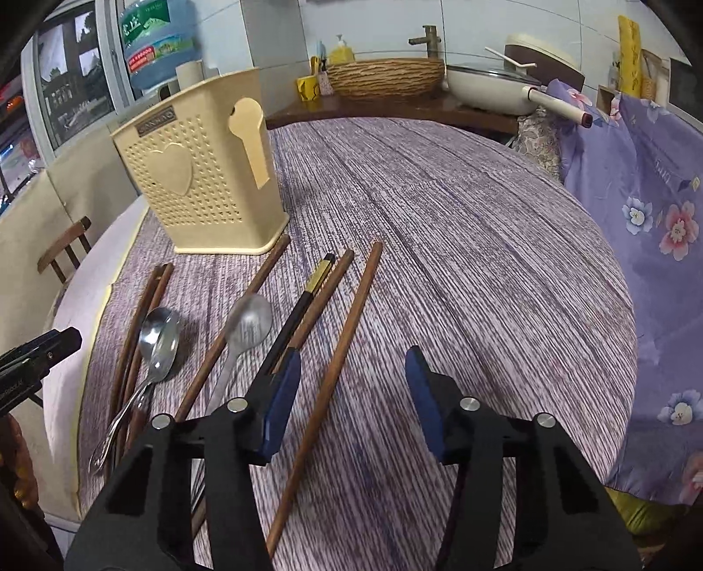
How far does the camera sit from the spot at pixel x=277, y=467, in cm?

11.3cm

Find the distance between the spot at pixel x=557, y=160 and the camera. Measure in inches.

19.4in

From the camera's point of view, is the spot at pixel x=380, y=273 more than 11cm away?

yep

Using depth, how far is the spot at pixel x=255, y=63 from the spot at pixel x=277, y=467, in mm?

1016mm

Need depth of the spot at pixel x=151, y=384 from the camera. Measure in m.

0.146m

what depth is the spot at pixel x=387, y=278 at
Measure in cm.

19.3cm

